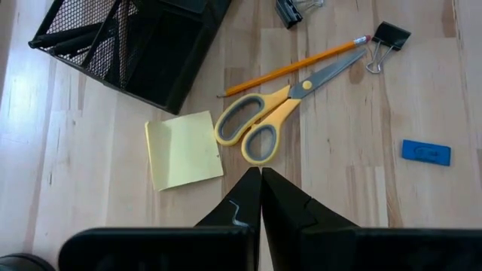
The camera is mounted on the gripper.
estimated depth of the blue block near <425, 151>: 25.1 centimetres
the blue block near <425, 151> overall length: 4.9 centimetres
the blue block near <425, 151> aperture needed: 2.0 centimetres
